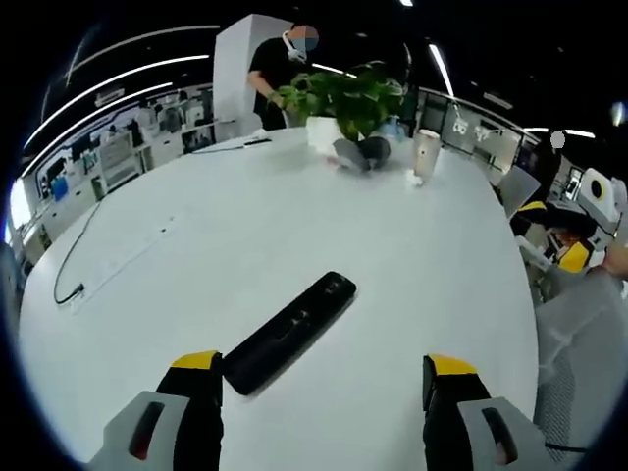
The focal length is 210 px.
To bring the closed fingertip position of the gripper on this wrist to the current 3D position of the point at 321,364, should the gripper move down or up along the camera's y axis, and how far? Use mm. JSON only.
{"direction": "down", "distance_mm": 42}

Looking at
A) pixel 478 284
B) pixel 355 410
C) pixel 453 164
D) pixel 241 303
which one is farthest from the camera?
pixel 453 164

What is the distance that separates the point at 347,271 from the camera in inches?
9.45

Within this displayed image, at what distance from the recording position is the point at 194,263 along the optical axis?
9.01 inches

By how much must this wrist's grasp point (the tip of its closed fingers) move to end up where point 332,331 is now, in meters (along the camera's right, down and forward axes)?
(0.008, 0.020, 0.058)

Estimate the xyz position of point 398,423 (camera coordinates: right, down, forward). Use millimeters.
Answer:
(58, 135, 117)

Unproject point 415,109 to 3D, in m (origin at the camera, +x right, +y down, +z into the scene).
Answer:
(0.741, -1.196, 1.286)

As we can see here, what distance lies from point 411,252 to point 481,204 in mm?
401

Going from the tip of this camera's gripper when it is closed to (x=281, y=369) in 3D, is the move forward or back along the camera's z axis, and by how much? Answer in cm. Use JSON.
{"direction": "forward", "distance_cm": 2.6}

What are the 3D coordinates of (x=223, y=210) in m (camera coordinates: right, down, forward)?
(-0.179, -0.077, 0.326)

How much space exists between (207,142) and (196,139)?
0.186 metres

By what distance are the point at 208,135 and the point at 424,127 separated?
19.249 feet

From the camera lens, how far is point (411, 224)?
331mm

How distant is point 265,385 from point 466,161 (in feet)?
4.793

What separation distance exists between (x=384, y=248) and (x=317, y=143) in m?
0.478

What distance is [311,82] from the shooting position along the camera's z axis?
16.37 inches

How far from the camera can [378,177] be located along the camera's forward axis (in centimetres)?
48.4

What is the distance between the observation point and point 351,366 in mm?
157

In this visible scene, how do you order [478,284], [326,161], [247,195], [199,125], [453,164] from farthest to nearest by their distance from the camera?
1. [199,125]
2. [453,164]
3. [326,161]
4. [247,195]
5. [478,284]

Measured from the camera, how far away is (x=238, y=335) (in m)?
0.169

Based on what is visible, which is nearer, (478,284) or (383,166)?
(478,284)

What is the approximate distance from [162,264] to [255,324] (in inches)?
6.80

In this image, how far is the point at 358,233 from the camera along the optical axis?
298 mm

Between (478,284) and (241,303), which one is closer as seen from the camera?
(241,303)

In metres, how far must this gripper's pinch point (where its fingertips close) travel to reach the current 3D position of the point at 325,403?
0.066

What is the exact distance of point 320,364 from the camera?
15.7 centimetres
